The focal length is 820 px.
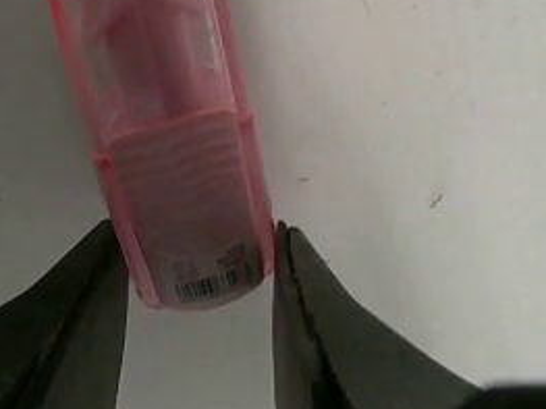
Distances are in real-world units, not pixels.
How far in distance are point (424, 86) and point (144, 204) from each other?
0.189 feet

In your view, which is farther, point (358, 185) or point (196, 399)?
point (196, 399)

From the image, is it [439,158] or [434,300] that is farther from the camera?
[434,300]

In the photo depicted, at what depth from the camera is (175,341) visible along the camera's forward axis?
0.193 meters

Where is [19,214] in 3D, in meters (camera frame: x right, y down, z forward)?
(-0.051, 0.002, 0.163)

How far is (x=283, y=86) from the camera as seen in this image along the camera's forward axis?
148 millimetres

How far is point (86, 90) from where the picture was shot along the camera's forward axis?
121 millimetres

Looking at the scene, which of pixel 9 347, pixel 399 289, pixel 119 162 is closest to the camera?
pixel 9 347

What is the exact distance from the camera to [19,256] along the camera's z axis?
0.560 ft

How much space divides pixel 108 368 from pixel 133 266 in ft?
0.054

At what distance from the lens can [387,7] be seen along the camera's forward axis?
5.46 inches

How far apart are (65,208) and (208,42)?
60mm

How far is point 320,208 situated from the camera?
0.555ft

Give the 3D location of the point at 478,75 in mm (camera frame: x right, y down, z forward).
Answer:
(38, -24, 150)

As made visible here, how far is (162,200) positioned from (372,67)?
47 mm

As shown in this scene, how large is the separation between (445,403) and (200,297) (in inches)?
3.91

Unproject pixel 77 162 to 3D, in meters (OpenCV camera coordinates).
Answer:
(-0.038, -0.008, 0.155)

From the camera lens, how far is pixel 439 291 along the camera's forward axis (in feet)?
0.623

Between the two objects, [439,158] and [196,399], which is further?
[196,399]

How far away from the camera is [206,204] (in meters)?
0.130

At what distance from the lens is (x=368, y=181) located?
0.543 ft

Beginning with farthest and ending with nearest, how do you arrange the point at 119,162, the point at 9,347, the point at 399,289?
1. the point at 399,289
2. the point at 119,162
3. the point at 9,347

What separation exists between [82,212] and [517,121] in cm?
8.8
